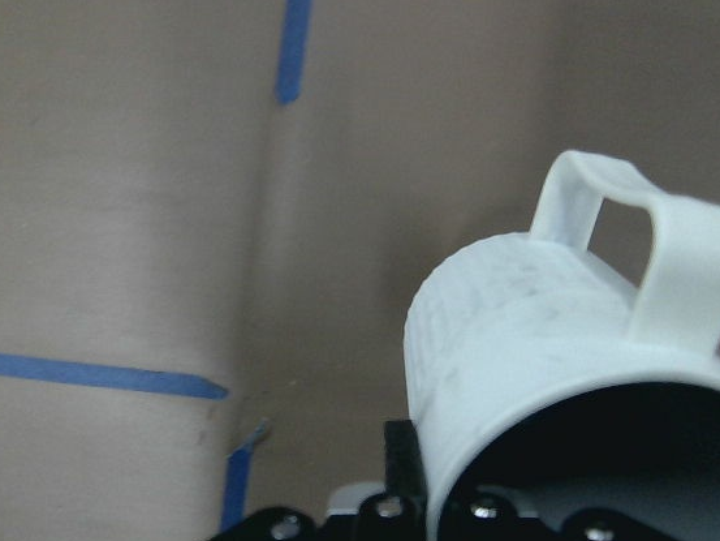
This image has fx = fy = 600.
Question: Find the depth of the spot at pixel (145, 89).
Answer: It's roughly 0.241 m from the lens.

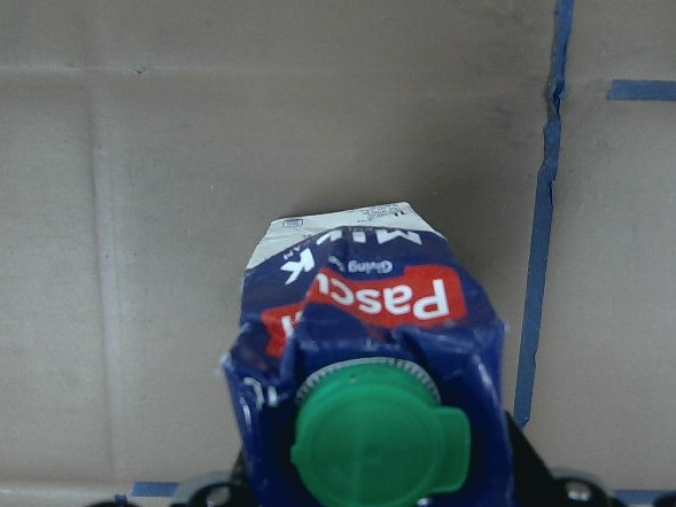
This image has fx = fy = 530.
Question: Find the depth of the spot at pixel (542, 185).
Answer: It's roughly 0.284 m from the lens.

